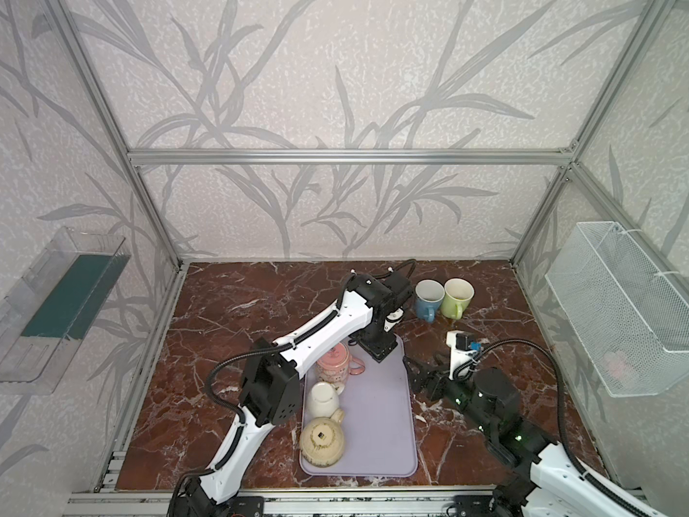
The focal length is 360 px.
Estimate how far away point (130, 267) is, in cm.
102.5
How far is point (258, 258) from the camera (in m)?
1.284
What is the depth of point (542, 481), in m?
0.550
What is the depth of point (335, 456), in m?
0.769
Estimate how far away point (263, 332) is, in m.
1.057
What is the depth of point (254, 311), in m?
1.103
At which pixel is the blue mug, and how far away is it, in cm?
(430, 292), 102.7 cm
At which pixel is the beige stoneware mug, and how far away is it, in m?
(322, 439), 0.770 m
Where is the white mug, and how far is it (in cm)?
(323, 401), 81.8 cm
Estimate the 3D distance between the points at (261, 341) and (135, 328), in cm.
66.3
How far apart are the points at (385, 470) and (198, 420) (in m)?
0.465
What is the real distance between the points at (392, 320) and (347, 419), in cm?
28.8
